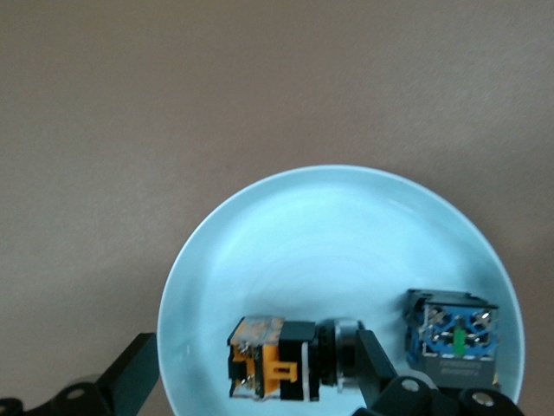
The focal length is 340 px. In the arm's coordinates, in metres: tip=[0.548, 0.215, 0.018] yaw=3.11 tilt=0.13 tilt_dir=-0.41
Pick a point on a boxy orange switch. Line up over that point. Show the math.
Boxy orange switch: pixel (270, 372)
Where the gripper would land: (258, 338)
Error right in the picture ≈ 0.007 m
Error up in the picture ≈ -0.012 m
Picture right, in the arm's axes = (cos(yaw), sin(yaw)) = (cos(3.11), sin(3.11)) = (-1.000, 0.032)
Picture up, in the arm's axes = (-sin(yaw), cos(yaw)) = (-0.032, -1.000)
Move = error right · picture right + error up · picture up = 0.007 · (-1.000, 0.032) + (-0.012) · (-0.032, -1.000) = (-0.007, 0.012) m
New position = tip + move = (0.548, 0.215) + (-0.007, 0.012) = (0.541, 0.227) m
Distance to move = √((-0.007)² + 0.012²) = 0.014 m
Lined up before moving (within 0.02 m)? 0.014 < 0.02, so yes
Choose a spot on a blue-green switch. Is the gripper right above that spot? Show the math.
Blue-green switch: pixel (458, 341)
Where the gripper would land: (258, 338)
Error right in the picture ≈ 0.094 m
Error up in the picture ≈ 0.001 m
Picture right, in the arm's axes = (cos(yaw), sin(yaw)) = (cos(3.11), sin(3.11)) = (-1.000, 0.032)
Picture up, in the arm's axes = (-sin(yaw), cos(yaw)) = (-0.032, -1.000)
Move = error right · picture right + error up · picture up = 0.094 · (-1.000, 0.032) + 0.001 · (-0.032, -1.000) = (-0.094, 0.002) m
New position = tip + move = (0.548, 0.215) + (-0.094, 0.002) = (0.454, 0.217) m
Distance to move = √((-0.094)² + 0.002²) = 0.094 m
Lined up (within 0.02 m)? 0.094 ≥ 0.02, so no
